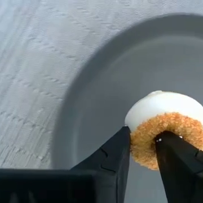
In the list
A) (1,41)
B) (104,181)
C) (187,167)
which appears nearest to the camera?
(104,181)

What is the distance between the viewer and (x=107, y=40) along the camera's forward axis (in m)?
0.15

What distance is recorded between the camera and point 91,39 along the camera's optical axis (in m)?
0.14

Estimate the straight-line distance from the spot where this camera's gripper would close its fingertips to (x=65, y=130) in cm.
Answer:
5.7

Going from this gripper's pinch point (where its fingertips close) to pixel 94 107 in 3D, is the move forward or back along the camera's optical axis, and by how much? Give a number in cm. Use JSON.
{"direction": "forward", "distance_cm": 3.5}

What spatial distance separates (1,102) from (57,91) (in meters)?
0.04

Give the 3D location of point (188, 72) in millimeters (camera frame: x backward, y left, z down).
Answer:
(-151, -76, -26)

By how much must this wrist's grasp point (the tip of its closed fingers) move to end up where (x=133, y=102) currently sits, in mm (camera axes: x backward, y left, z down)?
(-41, -3, -19)

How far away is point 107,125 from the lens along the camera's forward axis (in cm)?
14.5

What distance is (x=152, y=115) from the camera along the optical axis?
91mm

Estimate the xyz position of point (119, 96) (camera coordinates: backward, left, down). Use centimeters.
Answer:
(-14.5, -1.4, -0.4)

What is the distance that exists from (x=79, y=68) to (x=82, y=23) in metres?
0.04

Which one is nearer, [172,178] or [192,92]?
[172,178]

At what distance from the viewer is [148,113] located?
0.09 m

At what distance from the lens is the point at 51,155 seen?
0.14m

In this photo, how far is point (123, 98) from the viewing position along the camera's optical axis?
146mm

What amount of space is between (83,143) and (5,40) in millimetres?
93

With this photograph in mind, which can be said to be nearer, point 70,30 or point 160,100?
point 160,100

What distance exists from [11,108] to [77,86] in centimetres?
5.0

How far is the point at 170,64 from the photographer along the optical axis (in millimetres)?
149

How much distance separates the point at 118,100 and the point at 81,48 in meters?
0.05

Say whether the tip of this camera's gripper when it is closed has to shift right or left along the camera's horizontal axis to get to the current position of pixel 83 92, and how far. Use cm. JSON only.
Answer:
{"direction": "left", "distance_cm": 3.6}

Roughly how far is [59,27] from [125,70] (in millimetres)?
60

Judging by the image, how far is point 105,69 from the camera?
0.14m

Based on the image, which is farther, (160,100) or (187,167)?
(160,100)

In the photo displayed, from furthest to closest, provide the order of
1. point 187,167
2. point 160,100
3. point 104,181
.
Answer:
point 160,100 → point 187,167 → point 104,181

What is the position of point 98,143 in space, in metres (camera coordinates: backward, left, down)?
(-0.144, 0.002, 0.033)
